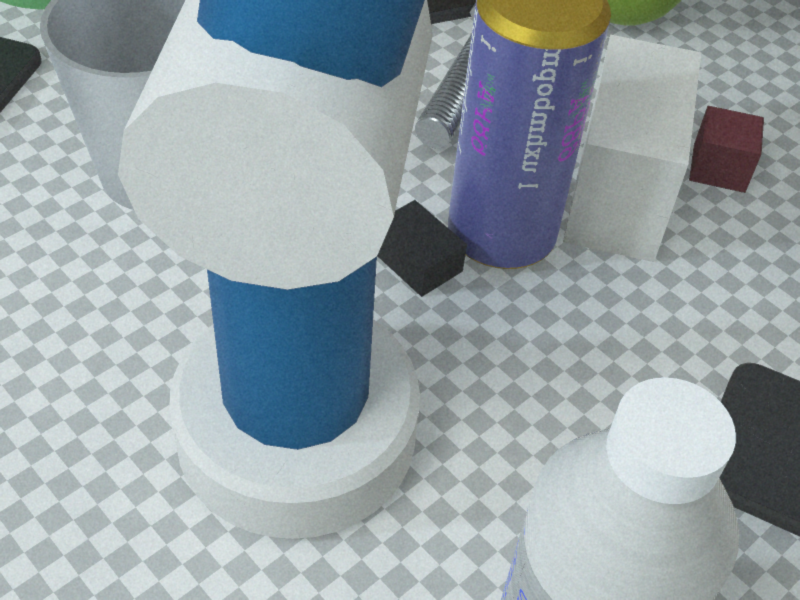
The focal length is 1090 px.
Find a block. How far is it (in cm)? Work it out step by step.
Pixel: (634, 148)
Opposite edges: (614, 253), (659, 44)
Size in the image = √((659 − 614)² + (253 − 44)²) = 214 px
Physical size ≈ 10.3 cm
Distance from the camera = focal length × physical size / size in the image = 1090 × 10.3 / 214 = 52.5 cm
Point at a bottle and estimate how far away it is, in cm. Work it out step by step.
Pixel: (634, 505)
Opposite edges: (534, 489), (724, 489)
Size in the image = 724 − 534 = 190 px
Physical size ≈ 5.2 cm
Distance from the camera = focal length × physical size / size in the image = 1090 × 5.2 / 190 = 29.8 cm
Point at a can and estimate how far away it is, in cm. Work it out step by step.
Pixel: (523, 124)
Opposite edges: (460, 122), (581, 138)
Size in the image = √((581 − 460)² + (138 − 122)²) = 122 px
Physical size ≈ 5.1 cm
Distance from the camera = focal length × physical size / size in the image = 1090 × 5.1 / 122 = 45.6 cm
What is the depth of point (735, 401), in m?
0.46
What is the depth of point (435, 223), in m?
0.50
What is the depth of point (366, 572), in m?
0.41
